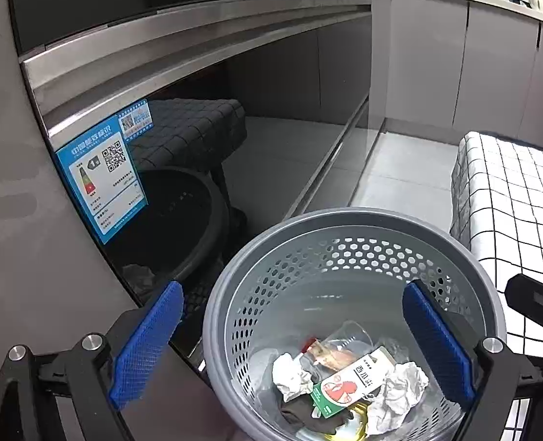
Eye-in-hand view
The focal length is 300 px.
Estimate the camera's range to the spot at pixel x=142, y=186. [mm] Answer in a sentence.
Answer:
The spot at pixel x=142, y=186 lies at roughly 186 mm from the camera.
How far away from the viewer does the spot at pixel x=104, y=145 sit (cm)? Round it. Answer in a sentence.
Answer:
The camera sees the spot at pixel x=104, y=145 at a depth of 15 cm.
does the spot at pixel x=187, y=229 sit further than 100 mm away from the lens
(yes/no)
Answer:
yes
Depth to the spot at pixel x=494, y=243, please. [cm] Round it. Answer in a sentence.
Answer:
Looking through the camera, the spot at pixel x=494, y=243 is about 28 cm away.
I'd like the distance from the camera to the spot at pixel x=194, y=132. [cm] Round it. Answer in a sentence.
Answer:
The z-distance from the camera to the spot at pixel x=194, y=132 is 22 cm.
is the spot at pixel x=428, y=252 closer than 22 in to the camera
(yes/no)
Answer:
yes
